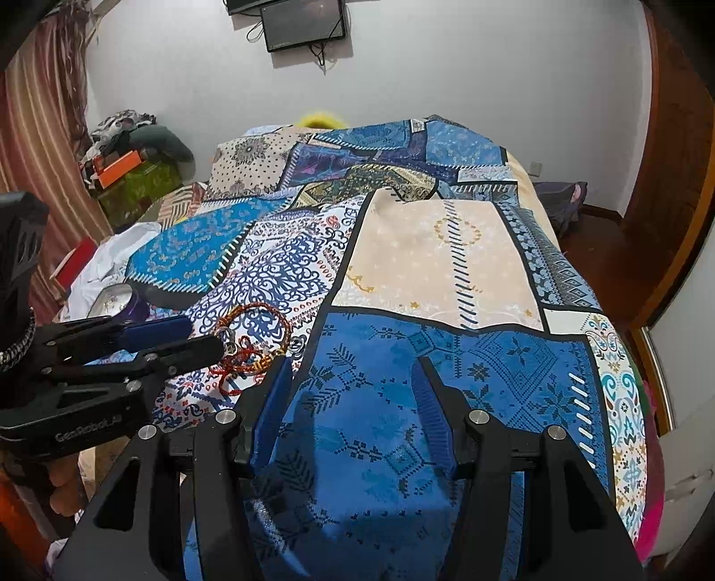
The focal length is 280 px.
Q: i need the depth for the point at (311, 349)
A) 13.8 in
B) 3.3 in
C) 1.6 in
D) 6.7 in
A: D)
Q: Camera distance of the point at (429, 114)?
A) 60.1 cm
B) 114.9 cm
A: B)
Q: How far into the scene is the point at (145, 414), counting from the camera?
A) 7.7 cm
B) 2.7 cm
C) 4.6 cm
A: A)
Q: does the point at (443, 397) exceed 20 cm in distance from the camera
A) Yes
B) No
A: B)
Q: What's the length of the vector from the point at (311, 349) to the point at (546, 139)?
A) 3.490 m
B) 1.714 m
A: B)
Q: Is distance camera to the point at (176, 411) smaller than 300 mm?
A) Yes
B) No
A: A)
